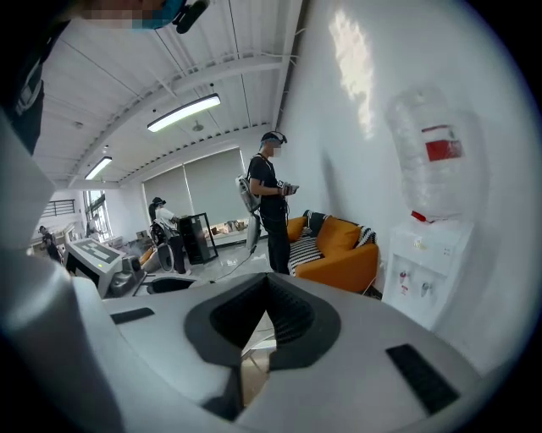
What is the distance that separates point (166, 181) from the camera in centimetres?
311.6

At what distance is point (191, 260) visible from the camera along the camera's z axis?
245.8 centimetres

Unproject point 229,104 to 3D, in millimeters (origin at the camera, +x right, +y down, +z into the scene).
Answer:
(-734, -1993, 1876)

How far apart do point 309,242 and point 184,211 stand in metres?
3.401

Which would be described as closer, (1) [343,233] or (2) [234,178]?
(1) [343,233]

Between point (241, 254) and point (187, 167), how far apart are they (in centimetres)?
279.4

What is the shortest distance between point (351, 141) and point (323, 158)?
53.0cm

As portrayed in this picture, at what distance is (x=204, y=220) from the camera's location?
2.745 metres

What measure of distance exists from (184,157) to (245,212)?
2.311 m

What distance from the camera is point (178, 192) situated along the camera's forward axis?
3176 millimetres

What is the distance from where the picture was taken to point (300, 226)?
1.909 m

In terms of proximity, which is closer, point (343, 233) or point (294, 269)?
point (343, 233)

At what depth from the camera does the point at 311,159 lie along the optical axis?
5.550 feet

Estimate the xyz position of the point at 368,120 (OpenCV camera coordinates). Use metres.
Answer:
(0.654, -0.611, 0.608)

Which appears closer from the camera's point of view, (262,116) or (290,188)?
(290,188)

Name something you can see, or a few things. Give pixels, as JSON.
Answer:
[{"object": "water dispenser", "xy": [419, 254]}]

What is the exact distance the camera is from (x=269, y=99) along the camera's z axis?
6.524 feet

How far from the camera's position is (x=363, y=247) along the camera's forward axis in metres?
0.853
